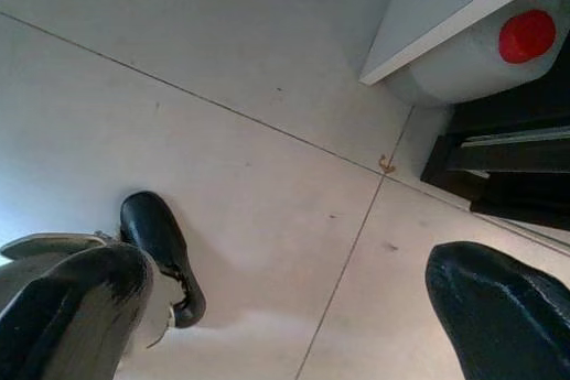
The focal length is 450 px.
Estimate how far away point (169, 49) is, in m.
0.587
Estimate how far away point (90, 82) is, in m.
0.585
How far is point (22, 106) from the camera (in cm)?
58.3
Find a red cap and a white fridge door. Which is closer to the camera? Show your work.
Red cap: pixel (526, 36), depth ≈ 38.7 cm
White fridge door: pixel (469, 3), depth ≈ 34.6 cm
Depths: 34.6 < 38.7
Closer to the camera: white fridge door
